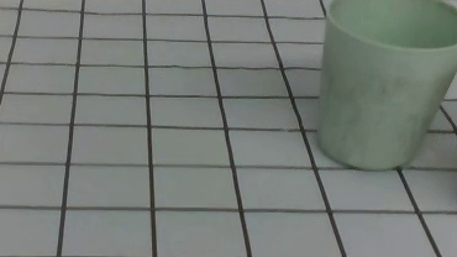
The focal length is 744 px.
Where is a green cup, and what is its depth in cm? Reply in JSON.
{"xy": [393, 77], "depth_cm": 35.9}
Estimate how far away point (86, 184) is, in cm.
38.0
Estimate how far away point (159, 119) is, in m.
0.429
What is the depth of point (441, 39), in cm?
39.3
